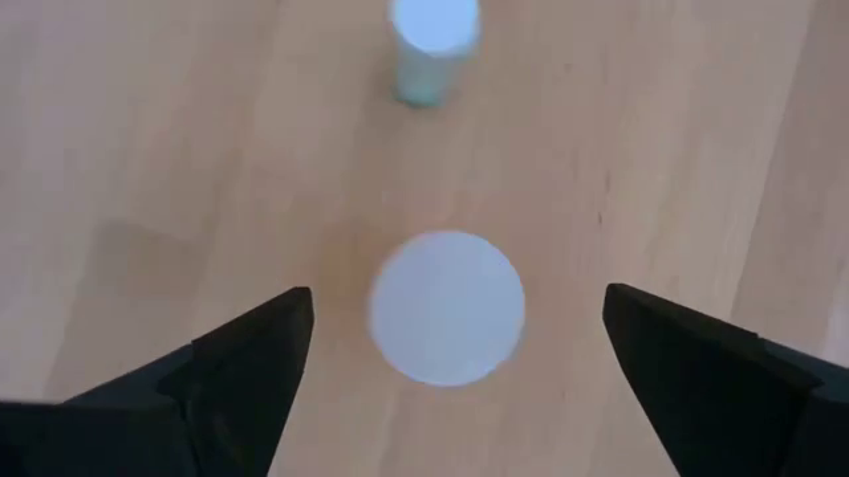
Operator: Please state the horizontal and vertical adjustment that aligns the gripper's axis with the small bottle. Reply in plain English.
Robot: Approximately 1 cm left and 7 cm up.
